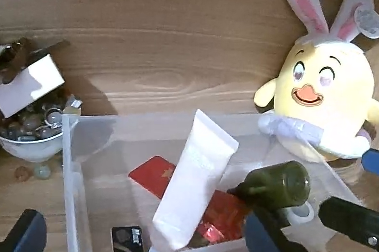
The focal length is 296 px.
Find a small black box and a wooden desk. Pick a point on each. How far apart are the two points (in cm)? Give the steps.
Small black box: pixel (130, 243), depth ≈ 24.5 cm
Wooden desk: pixel (12, 209), depth ≈ 27.0 cm
Difference across the image ≈ 12.2 cm
Depth difference = 27.0 - 24.5 = 2.5 cm
Straight-line distance = √(difference across the image² + depth difference²) = √(12.2² + 2.5²) = 12.5 cm
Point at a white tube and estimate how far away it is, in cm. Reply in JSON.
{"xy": [195, 180], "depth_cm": 17.8}
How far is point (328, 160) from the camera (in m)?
0.347
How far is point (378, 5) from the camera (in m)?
0.312
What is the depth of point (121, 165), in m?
0.326
